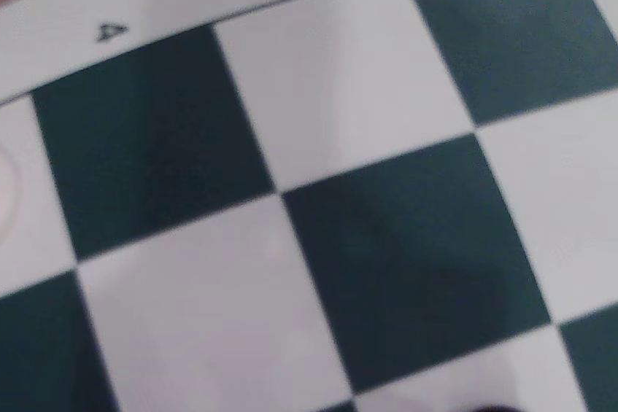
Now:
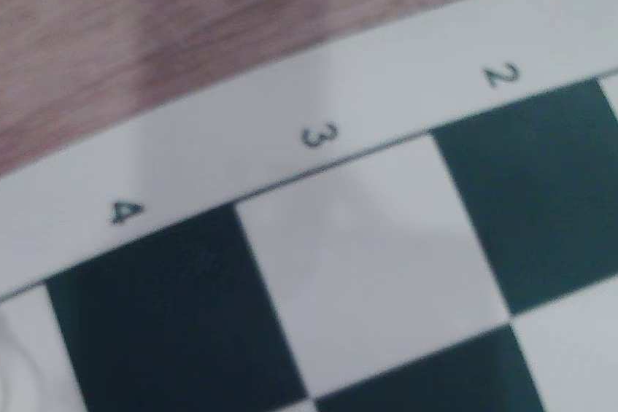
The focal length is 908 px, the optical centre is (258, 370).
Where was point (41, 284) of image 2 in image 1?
[27, 95]
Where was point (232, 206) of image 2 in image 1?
[210, 26]
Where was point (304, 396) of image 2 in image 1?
[273, 192]
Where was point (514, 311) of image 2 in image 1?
[479, 123]
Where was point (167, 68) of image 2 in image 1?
out of view
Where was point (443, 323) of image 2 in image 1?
[409, 129]
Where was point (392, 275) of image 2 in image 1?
[360, 86]
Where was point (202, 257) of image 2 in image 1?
[180, 68]
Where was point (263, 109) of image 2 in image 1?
out of view
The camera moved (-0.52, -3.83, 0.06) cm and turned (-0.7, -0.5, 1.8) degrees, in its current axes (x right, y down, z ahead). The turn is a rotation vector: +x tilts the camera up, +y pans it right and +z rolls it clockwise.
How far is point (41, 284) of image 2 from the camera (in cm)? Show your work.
In image 1: (27, 95)
Lens distortion: too large to triangulate
Depth by eye ≈ 16.2 cm
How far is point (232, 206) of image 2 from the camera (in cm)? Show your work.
In image 1: (210, 26)
Lens distortion: too large to triangulate
Depth by eye ≈ 16.1 cm
